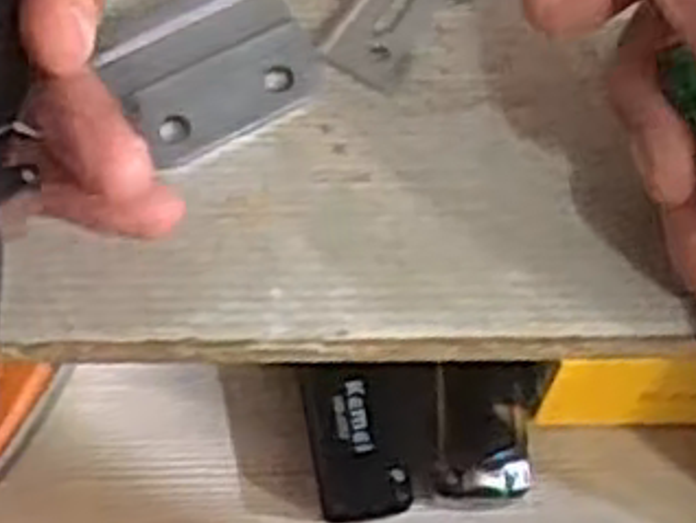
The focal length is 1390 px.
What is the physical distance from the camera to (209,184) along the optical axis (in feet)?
0.92

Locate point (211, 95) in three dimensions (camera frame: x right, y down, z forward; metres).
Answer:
(-0.028, -0.034, 0.286)

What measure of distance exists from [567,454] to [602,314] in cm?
27.9

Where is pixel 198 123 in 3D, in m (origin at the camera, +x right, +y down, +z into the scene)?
(-0.031, -0.028, 0.284)

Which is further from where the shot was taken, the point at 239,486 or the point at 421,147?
the point at 239,486

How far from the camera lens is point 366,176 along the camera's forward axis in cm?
28.2

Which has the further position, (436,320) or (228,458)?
(228,458)

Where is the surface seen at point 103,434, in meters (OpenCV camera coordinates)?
(-0.092, 0.065, 0.529)

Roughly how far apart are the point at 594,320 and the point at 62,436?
0.31m

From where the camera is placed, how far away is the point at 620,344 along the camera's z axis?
268mm

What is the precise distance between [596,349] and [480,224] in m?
0.03

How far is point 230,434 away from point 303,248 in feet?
0.88

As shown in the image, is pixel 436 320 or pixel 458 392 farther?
pixel 458 392

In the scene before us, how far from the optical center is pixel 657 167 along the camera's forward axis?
0.24 m

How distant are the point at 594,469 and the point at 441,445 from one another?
0.07 meters

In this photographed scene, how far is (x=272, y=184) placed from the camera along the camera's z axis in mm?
280

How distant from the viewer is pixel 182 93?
28.5 centimetres

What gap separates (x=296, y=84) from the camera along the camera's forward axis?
289 millimetres

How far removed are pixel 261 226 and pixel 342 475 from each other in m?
0.24

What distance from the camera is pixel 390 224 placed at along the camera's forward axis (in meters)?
0.28

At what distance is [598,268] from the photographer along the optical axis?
0.898 ft
